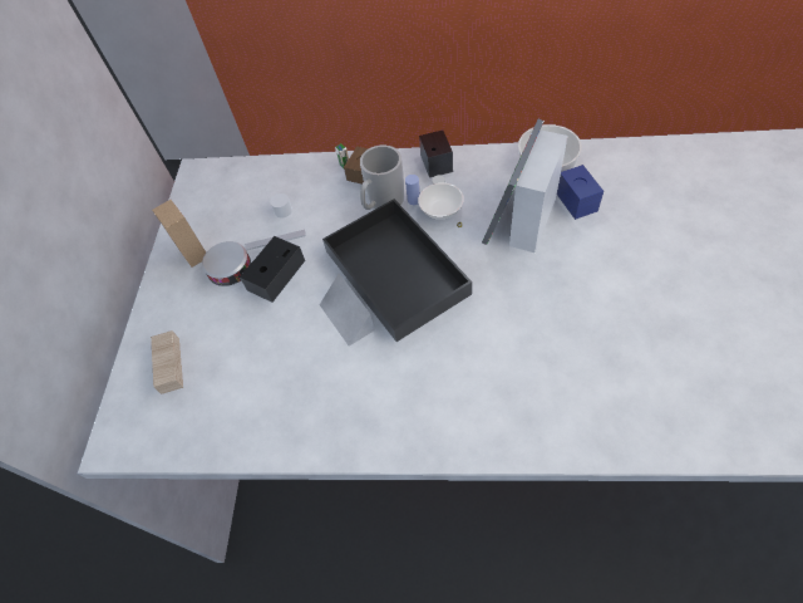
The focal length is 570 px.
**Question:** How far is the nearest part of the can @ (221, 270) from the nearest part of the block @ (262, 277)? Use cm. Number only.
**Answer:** 1.9

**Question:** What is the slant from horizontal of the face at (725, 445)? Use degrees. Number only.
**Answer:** 0

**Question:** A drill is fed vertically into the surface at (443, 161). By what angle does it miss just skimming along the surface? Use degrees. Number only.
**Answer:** 1

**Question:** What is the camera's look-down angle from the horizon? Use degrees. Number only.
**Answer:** 57

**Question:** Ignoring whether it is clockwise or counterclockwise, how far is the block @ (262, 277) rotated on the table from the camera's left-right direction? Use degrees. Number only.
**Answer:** 60

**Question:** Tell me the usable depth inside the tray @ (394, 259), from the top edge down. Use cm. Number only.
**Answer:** 3.6

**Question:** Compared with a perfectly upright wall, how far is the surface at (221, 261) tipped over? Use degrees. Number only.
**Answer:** 90

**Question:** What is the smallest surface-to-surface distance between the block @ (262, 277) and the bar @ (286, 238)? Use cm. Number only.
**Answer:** 1.9

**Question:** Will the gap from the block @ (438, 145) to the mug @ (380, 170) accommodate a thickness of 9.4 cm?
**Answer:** no

